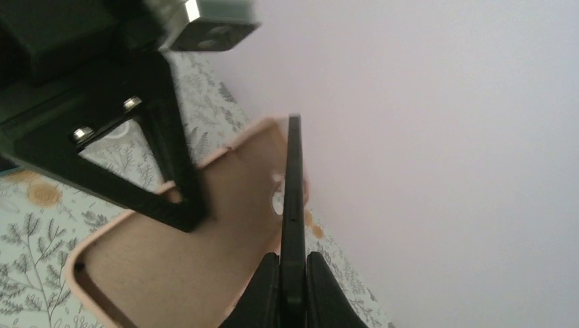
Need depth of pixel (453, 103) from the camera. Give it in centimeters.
42 centimeters
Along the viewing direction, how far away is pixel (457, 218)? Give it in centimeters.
47 centimeters
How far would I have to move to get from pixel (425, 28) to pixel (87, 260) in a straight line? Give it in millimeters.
469 millimeters
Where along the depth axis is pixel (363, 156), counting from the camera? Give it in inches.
21 inches
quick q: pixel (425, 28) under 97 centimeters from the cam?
yes
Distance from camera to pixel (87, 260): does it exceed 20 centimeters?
no
